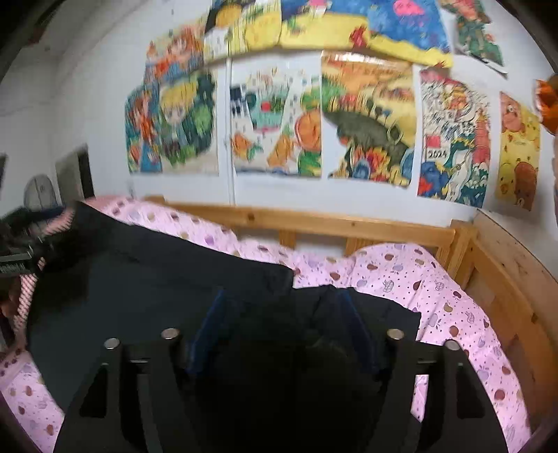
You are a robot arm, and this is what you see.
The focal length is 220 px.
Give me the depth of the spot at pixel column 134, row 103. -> 60.8 cm
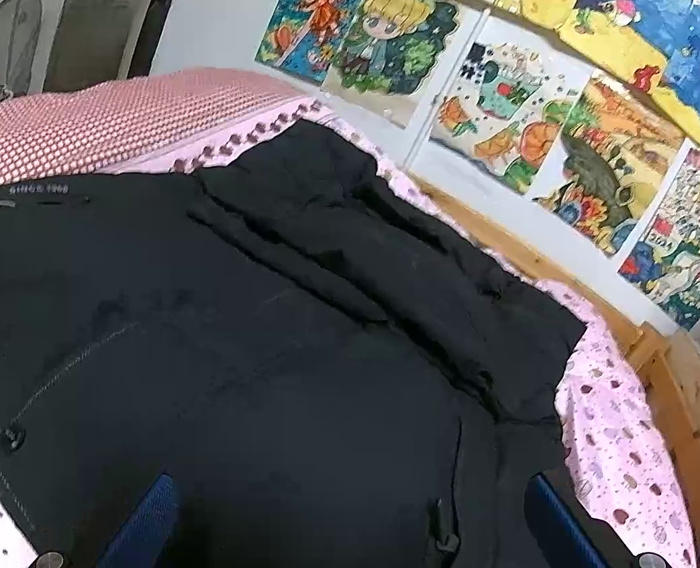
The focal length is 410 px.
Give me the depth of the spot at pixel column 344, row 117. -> 101.2 cm
